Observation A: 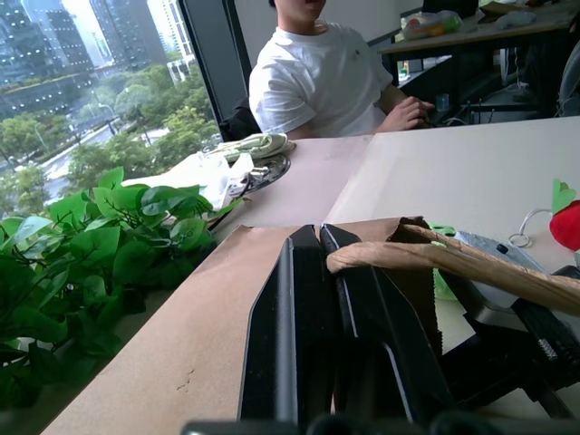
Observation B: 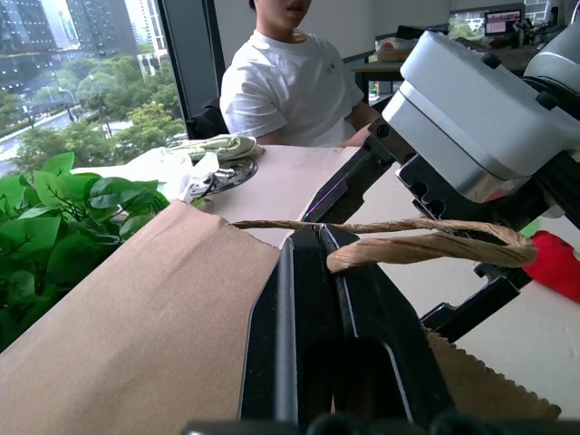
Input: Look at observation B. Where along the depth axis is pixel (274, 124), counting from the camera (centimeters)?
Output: It's about 88.4 cm away.
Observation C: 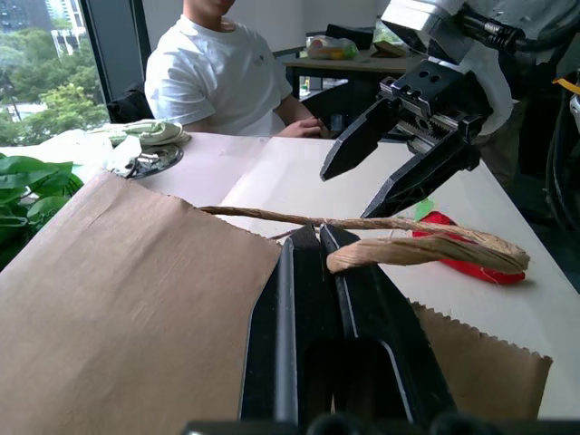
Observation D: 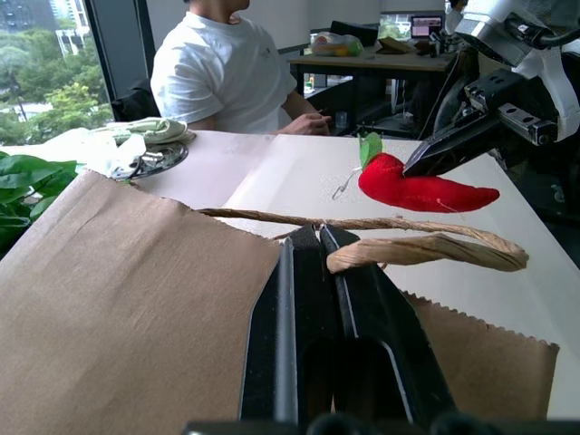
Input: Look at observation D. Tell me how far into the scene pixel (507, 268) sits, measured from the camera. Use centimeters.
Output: 8.9 cm or so.
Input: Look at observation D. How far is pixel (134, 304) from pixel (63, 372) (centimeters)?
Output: Somewhere around 2.5 cm.
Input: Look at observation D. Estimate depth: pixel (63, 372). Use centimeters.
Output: It's about 9.8 cm away.
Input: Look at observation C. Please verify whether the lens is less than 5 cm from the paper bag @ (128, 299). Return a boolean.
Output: False
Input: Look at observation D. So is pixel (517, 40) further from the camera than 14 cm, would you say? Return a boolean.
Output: True
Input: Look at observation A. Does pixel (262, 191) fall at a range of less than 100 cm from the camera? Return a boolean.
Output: True
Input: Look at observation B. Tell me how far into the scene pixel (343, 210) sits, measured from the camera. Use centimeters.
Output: It's roughly 16.6 cm from the lens.
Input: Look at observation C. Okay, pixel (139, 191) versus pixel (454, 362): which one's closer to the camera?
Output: Should be pixel (454, 362).
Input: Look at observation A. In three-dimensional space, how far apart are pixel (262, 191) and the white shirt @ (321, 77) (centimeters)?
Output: approx 46.0 cm
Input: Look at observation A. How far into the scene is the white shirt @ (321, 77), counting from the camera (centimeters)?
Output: Roughly 91.4 cm from the viewpoint.
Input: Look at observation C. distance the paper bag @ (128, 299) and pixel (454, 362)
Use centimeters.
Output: About 9.6 cm, straight-line.
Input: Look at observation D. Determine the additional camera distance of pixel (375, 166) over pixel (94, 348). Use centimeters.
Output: The gap is 15.0 cm.
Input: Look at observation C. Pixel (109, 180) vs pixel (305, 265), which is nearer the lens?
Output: Should be pixel (305, 265).
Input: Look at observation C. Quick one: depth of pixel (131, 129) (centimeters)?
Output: I'd say 65.4 cm.
